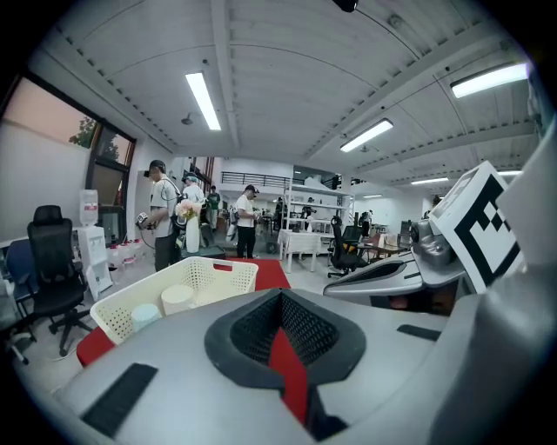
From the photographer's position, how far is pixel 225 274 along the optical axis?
0.411 m

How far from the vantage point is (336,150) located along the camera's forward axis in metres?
3.038

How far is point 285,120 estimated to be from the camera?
2111 millimetres

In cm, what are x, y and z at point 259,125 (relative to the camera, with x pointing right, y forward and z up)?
(-37.4, 229.8, 204.6)

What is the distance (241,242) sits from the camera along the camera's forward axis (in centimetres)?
243.5

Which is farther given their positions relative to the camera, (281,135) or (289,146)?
(289,146)

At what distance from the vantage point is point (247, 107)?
1765 millimetres

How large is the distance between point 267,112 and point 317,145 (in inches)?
58.67

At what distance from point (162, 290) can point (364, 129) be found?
3.144 m

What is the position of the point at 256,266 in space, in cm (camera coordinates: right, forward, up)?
(-6.9, 40.5, -13.0)

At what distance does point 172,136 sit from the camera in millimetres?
2333

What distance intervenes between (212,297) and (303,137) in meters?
3.320

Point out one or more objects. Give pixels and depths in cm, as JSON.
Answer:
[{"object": "basket", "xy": [218, 276], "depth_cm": 41.1}]

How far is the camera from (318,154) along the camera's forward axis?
11.069 ft

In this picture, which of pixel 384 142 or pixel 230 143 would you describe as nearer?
pixel 384 142

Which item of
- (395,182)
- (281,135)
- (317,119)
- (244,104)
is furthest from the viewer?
(395,182)

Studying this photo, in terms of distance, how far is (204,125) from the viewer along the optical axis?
86.05 inches

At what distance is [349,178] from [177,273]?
4827 mm
